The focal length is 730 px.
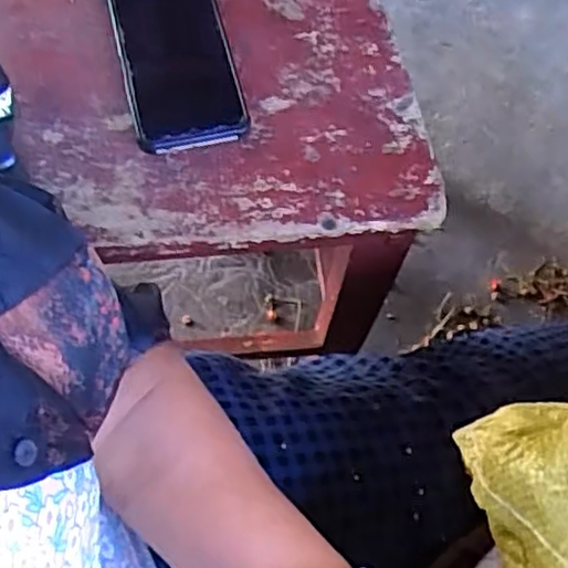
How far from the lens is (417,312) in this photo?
104.1cm

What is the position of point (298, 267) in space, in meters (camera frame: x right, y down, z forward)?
(0.021, -0.023, 1.045)

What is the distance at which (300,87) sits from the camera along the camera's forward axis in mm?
548

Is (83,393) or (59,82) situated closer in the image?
(83,393)

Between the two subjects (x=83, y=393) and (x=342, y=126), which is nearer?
(x=83, y=393)

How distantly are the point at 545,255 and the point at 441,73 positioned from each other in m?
0.427

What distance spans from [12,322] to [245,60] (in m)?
0.322

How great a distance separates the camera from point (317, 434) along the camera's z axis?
19.68 inches

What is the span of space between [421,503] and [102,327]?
0.991 feet

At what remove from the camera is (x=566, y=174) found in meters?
1.236

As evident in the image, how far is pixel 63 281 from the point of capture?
324 millimetres

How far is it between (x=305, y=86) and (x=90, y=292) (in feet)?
0.936

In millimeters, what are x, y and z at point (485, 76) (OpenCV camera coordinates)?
(372, -382, 1336)

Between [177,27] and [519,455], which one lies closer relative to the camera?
[519,455]

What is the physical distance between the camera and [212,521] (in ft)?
1.050

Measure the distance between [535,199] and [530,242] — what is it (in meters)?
0.088

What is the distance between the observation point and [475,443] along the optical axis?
0.419m

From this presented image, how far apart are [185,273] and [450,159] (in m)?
0.515

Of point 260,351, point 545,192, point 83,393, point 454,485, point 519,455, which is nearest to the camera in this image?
point 83,393

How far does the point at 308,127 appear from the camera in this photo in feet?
1.740

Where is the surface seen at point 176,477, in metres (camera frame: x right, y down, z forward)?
(-0.049, 0.087, 0.332)

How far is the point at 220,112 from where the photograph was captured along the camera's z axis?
1.681 feet

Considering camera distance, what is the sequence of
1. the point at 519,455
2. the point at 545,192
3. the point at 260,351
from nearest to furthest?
the point at 519,455
the point at 260,351
the point at 545,192
